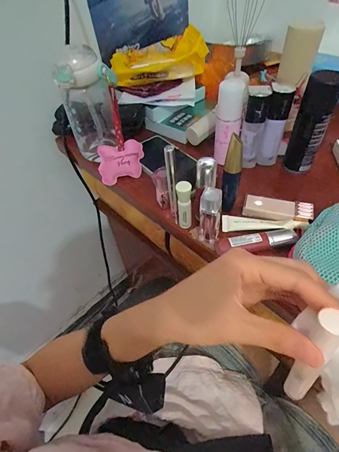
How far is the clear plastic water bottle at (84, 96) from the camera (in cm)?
44.1
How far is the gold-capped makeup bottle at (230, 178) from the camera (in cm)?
34.1
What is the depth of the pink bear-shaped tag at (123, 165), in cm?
45.0
